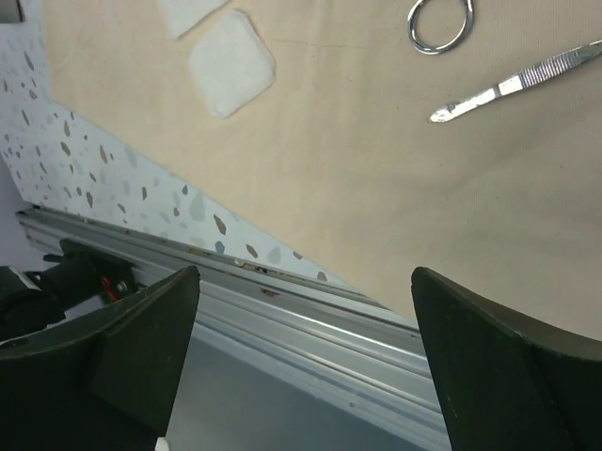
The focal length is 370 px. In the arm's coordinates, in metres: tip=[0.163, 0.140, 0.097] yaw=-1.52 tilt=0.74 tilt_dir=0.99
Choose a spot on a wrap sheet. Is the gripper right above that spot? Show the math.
Wrap sheet: at (333, 162)
Going straight down, the gripper lands at: (395, 209)
Offset right in the picture ~ -0.041 m
Offset up in the picture ~ 0.020 m
Picture right, in the arm's axes = (cos(yaw), sin(yaw)) = (cos(-1.52), sin(-1.52)) = (0.051, -0.999)
Picture up, in the arm's axes = (-sin(yaw), cos(yaw)) = (0.999, 0.051)
Move = offset right * picture right + offset up * picture up = -0.041 * (0.051, -0.999) + 0.020 * (0.999, 0.051) = (0.018, 0.042) m
Target = tip + move = (0.163, 0.140) + (0.018, 0.042) = (0.181, 0.182) m
Distance to move = sqrt(0.018**2 + 0.042**2) = 0.046 m
Lined up (within 0.02 m)? 0.046 >= 0.02, so no
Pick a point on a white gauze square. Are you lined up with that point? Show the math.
White gauze square: at (232, 65)
Going straight down, the gripper lands at: (395, 209)
Offset right in the picture ~ -0.117 m
Offset up in the picture ~ 0.072 m
Picture right, in the arm's axes = (cos(yaw), sin(yaw)) = (cos(-1.52), sin(-1.52)) = (0.051, -0.999)
Picture up, in the arm's axes = (-sin(yaw), cos(yaw)) = (0.999, 0.051)
Move = offset right * picture right + offset up * picture up = -0.117 * (0.051, -0.999) + 0.072 * (0.999, 0.051) = (0.066, 0.121) m
Target = tip + move = (0.163, 0.140) + (0.066, 0.121) = (0.229, 0.261) m
Distance to move = sqrt(0.066**2 + 0.121**2) = 0.138 m
Lined up (within 0.02 m)? 0.138 >= 0.02, so no
